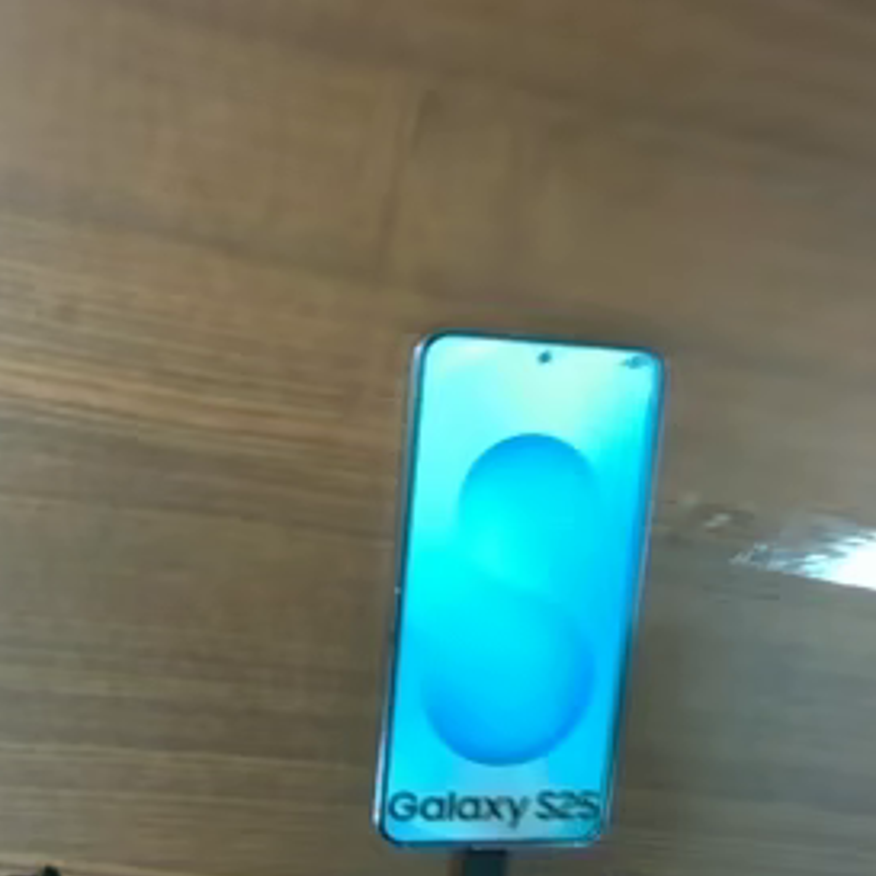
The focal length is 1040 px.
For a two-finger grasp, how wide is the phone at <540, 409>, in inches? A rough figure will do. 3 in wide.
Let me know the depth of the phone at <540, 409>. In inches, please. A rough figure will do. 11 in from the camera.
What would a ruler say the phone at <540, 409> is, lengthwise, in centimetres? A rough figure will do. 14 cm.
